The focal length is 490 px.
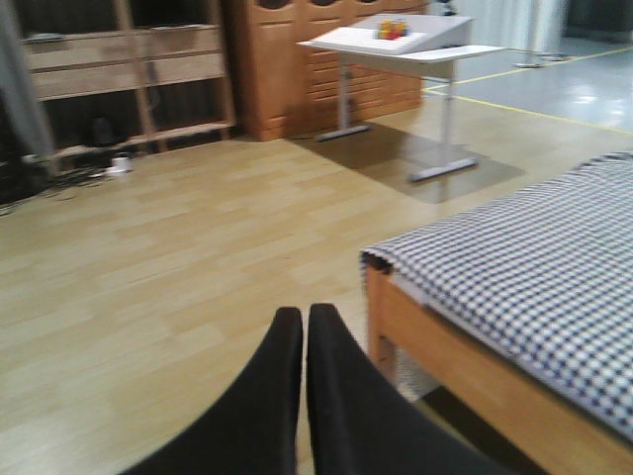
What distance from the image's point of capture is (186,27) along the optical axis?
10.250 feet

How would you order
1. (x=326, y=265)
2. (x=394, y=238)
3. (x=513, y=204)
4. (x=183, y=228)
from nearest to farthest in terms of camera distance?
(x=394, y=238) → (x=513, y=204) → (x=326, y=265) → (x=183, y=228)

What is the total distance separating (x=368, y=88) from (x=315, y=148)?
0.880 m

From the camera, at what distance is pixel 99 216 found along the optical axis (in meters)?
2.470

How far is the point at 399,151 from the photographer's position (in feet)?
10.375

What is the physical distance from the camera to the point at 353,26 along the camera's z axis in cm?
332.7

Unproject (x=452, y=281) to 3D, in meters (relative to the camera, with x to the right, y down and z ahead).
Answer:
(0.283, 0.127, 0.944)

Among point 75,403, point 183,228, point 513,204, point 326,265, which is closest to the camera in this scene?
point 513,204

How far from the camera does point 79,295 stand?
1.831 meters

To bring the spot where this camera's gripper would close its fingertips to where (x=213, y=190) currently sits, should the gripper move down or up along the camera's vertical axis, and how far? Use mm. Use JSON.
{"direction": "up", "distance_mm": 170}

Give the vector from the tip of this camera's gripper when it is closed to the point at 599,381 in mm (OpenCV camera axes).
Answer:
(437, 217, 612)

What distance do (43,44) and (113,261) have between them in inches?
59.75

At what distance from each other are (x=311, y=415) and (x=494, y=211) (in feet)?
3.954

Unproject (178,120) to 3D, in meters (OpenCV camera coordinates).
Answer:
(-0.948, -0.711, 3.648)

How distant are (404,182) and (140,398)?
1804 millimetres

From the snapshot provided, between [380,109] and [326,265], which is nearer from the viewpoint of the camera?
[326,265]

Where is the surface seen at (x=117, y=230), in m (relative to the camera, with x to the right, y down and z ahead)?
(-0.891, 0.069, 2.317)

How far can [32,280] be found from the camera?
194.2 centimetres

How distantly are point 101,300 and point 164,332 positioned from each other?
13.68 inches

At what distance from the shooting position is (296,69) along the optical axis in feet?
11.328

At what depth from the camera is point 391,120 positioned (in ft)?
12.744

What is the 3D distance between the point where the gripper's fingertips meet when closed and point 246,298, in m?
1.678

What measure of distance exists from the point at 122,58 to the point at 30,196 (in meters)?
0.981

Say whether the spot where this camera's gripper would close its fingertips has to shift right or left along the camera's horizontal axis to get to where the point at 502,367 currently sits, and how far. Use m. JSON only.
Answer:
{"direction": "right", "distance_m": 0.308}

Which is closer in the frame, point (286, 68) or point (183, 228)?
point (183, 228)

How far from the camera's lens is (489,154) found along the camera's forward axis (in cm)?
305.2
